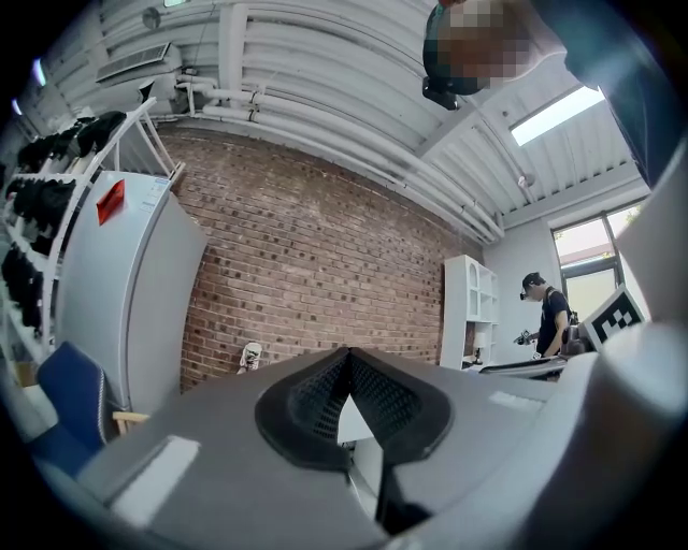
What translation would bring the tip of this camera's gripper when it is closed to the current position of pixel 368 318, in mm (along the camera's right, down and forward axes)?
(164, 312, 1095)

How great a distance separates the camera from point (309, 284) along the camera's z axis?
3.545 ft

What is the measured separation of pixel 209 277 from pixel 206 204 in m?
0.519

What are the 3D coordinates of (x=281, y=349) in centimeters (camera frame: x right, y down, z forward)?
(-40.9, 50.2, 93.3)

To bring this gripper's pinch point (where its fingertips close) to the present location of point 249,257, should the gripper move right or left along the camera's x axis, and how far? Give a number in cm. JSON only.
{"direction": "left", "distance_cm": 62.3}

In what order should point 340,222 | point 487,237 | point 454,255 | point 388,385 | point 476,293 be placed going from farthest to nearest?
point 487,237
point 454,255
point 476,293
point 340,222
point 388,385

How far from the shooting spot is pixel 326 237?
3.900 feet

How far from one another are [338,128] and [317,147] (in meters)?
0.246

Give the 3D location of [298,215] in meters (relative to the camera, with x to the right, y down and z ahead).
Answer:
(-0.347, -0.407, 1.134)

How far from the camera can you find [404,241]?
1.499 meters

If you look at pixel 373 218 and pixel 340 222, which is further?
pixel 373 218

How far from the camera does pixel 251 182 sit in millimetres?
1029

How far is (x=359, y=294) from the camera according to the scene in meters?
1.213

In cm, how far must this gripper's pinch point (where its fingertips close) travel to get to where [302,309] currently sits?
98.8

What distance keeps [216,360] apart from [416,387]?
119.1cm

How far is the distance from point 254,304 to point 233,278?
0.679 feet

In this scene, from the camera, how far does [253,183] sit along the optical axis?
1.035 metres

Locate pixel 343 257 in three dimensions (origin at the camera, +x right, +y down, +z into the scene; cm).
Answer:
(-1.6, -10.1, 121.5)

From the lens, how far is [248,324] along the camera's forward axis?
0.886 meters

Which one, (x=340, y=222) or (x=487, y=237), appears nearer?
(x=340, y=222)

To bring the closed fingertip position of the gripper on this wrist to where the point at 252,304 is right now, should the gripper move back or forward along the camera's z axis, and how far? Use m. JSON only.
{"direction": "forward", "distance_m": 0.806}

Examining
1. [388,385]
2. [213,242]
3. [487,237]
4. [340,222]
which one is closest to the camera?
[388,385]

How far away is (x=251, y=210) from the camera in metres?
1.003

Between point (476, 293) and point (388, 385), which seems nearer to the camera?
point (388, 385)

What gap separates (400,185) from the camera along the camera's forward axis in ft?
4.729

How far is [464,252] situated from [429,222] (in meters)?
0.780

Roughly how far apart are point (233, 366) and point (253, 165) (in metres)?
1.444
